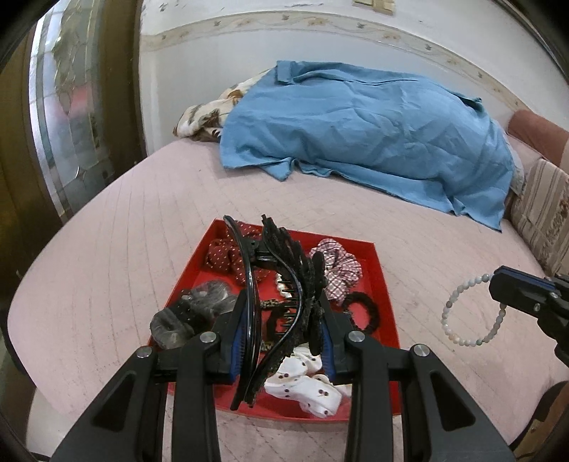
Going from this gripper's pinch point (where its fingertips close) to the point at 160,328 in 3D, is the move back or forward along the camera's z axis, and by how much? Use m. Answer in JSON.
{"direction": "forward", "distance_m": 0.023}

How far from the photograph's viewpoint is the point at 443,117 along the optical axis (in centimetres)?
42.8

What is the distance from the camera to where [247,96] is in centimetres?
59.6

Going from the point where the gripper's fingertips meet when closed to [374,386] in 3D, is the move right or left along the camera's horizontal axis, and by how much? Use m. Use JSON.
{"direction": "right", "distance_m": 0.028}

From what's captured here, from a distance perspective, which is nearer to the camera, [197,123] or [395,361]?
[395,361]

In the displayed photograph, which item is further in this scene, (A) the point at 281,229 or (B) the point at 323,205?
(B) the point at 323,205

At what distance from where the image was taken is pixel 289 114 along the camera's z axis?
539 mm

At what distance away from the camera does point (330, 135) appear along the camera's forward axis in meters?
0.506

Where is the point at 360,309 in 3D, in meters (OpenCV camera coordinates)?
(0.095, 0.086, 0.246)

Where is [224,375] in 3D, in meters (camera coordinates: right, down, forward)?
(-0.021, 0.048, 0.065)

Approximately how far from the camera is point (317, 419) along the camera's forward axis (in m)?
0.122

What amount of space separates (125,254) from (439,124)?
78.5 centimetres

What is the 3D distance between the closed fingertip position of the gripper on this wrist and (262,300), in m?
0.123

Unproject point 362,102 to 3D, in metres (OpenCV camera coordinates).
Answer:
(0.241, -0.411, 0.534)

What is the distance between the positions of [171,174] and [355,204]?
452 mm

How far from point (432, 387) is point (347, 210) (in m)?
0.407

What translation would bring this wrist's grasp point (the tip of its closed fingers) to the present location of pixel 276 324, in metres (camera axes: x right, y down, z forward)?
(-0.007, 0.054, 0.084)

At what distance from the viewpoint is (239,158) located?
521 millimetres

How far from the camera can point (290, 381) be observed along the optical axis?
0.142m

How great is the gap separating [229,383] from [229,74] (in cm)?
101.0

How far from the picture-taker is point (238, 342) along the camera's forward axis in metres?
0.081

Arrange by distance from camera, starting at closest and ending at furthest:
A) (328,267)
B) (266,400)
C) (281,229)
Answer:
(281,229) → (266,400) → (328,267)

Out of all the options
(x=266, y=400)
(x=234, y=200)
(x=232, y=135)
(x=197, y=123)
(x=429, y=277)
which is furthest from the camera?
(x=197, y=123)

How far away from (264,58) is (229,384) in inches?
38.39

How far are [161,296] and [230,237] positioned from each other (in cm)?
11.8

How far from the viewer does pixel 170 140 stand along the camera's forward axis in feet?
3.152

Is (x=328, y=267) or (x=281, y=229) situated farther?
(x=328, y=267)
